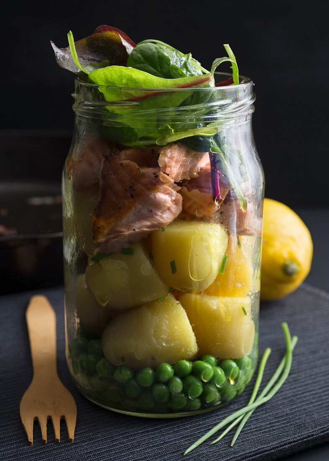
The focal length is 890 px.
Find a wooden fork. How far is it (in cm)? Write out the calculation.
Location: (45, 376)
Endpoints: (38, 295), (45, 442)
Apparent span = √((45 − 38)² + (442 − 295)²) = 147 px
Real span ≈ 7.9 cm
Distance = focal length × real span / apparent span = 890 × 7.9 / 147 = 47.8 cm
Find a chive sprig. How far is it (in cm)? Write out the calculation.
Location: (263, 395)
Endpoints: (184, 454), (297, 338)
Apparent span = √((297 − 184)² + (454 − 338)²) = 162 px
Real span ≈ 8.8 cm
Distance = focal length × real span / apparent span = 890 × 8.8 / 162 = 48.3 cm
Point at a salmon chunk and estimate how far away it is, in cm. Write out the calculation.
Location: (132, 204)
Endpoints: (95, 244), (160, 172)
Apparent span = √((160 − 95)² + (244 − 172)²) = 97 px
Real span ≈ 4.6 cm
Distance = focal length × real span / apparent span = 890 × 4.6 / 97 = 42.2 cm
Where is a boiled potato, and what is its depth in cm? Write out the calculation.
Location: (149, 335)
Endpoints: (102, 345), (191, 327)
Apparent span = √((191 − 102)² + (345 − 327)²) = 91 px
Real span ≈ 4.4 cm
Distance = focal length × real span / apparent span = 890 × 4.4 / 91 = 43.0 cm
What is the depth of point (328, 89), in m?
0.762
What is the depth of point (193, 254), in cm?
42.5
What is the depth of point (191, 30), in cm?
70.3
